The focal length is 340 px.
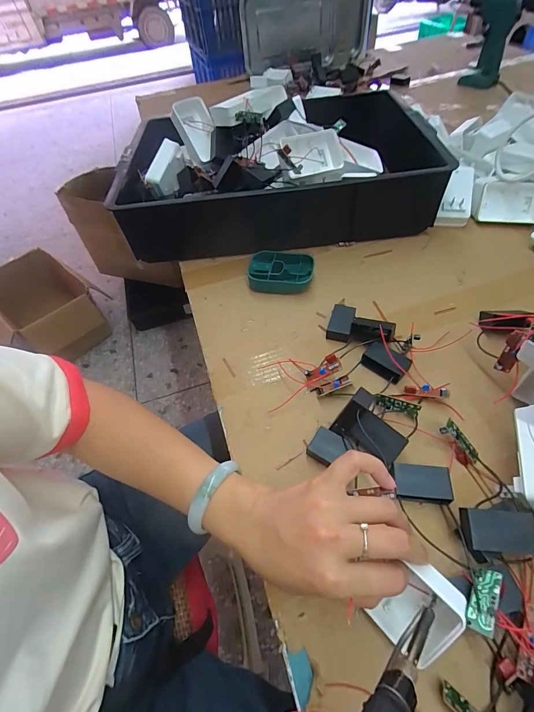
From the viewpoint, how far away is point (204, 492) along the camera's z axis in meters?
0.269

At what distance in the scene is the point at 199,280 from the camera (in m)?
0.518

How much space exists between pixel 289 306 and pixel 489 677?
0.398m

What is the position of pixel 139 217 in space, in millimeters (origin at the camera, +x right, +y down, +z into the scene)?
(-180, -196, 479)

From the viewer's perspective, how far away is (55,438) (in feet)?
0.919

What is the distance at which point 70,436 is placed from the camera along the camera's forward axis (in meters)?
0.295

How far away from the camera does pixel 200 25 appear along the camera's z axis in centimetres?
116.3

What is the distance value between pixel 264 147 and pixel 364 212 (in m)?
0.187

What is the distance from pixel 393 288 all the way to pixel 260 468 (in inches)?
12.17

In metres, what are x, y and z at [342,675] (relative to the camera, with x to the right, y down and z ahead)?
(0.054, 0.230, 0.243)

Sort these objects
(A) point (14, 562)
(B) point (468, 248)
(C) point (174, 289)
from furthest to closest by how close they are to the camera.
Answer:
(C) point (174, 289), (B) point (468, 248), (A) point (14, 562)

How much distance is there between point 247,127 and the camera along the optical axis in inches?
20.70

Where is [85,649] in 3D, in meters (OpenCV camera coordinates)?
(-0.144, 0.233, 0.268)

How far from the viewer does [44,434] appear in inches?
10.76

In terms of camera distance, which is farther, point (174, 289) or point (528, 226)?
point (174, 289)

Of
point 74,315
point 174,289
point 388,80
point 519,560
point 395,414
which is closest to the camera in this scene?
point 519,560

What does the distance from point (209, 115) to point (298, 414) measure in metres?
0.489

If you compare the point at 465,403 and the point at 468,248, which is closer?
the point at 465,403

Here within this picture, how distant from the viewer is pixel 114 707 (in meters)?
0.297

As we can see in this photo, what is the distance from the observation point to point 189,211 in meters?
0.468

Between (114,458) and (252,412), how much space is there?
0.143m

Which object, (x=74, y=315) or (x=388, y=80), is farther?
(x=74, y=315)

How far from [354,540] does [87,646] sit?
237 mm
